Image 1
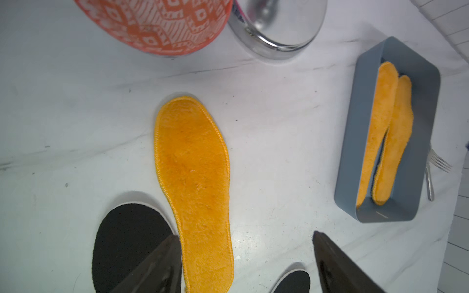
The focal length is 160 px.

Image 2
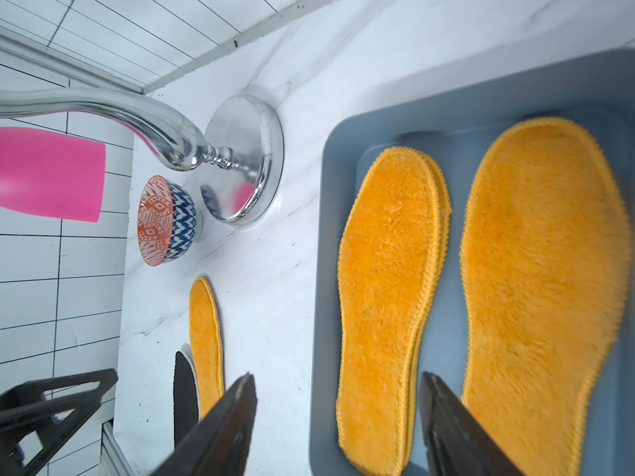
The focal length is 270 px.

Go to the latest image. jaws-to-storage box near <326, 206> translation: Left 1.2 centimetres, up 1.1 centimetres, forward 14.5 centimetres
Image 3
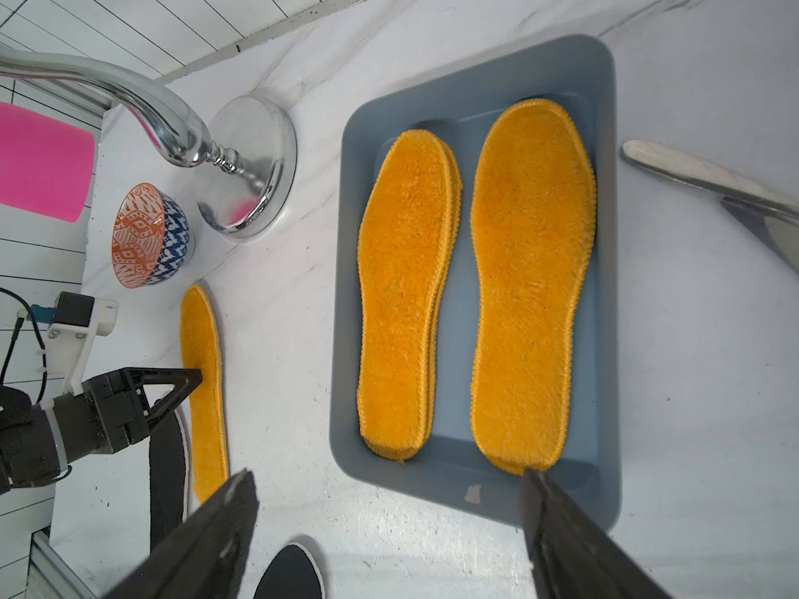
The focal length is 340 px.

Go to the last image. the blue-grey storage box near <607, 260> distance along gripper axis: 12.3 centimetres
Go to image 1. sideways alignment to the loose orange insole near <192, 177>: Left 5.5 centimetres
